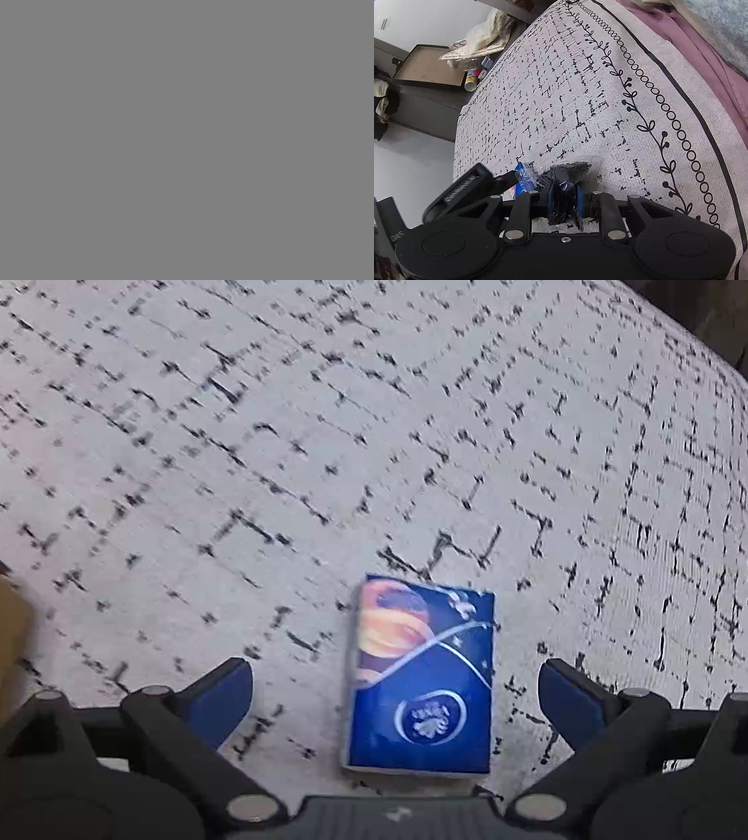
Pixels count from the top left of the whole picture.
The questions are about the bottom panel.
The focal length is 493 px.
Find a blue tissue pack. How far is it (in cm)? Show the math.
Pixel: (423, 678)
Opposite edges: (346, 672), (492, 679)
Span in pixels = sqrt((492 - 346)**2 + (679 - 672)**2) = 146 px
True span ~ 5.2 cm
Distance = focal length * true span / span in pixels = 493 * 5.2 / 146 = 17.6 cm
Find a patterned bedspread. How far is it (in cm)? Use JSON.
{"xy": [337, 372], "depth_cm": 24.5}
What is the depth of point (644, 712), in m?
0.085
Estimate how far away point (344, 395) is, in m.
0.238
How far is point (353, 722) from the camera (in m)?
0.156
